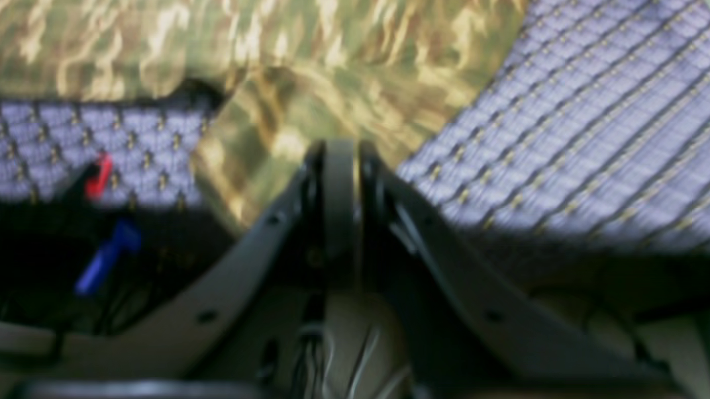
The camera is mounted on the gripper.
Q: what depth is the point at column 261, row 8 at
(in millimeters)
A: About 378 millimeters
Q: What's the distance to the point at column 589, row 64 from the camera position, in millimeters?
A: About 336 millimeters
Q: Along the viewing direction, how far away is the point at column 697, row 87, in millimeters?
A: About 320 millimeters
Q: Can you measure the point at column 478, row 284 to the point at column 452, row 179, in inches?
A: About 9.0 inches
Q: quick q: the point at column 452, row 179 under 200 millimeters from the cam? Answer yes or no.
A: No
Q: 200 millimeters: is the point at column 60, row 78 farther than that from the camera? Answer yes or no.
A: Yes
